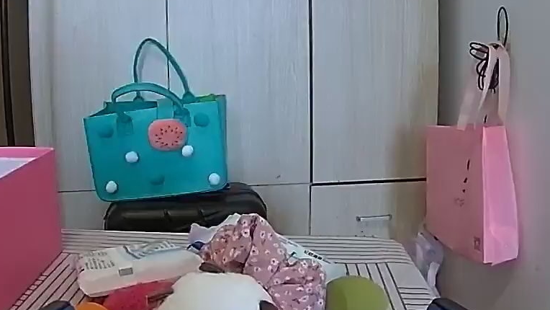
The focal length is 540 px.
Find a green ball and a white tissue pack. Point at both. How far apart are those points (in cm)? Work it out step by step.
Green ball: at (355, 301), depth: about 38.4 cm
White tissue pack: at (132, 269), depth: about 38.7 cm
Gap across the image: about 16.6 cm
Depth gap = 38.7 - 38.4 = 0.3 cm
Distance = sqrt(gap across the image^2 + depth gap^2) = sqrt(16.6^2 + 0.3^2) = 16.6 cm
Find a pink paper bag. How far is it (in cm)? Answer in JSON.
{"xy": [470, 189], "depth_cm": 101.0}
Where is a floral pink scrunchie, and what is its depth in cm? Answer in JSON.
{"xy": [279, 269], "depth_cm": 38.6}
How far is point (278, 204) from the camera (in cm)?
138.8
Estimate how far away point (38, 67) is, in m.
1.244
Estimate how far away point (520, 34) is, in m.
0.918
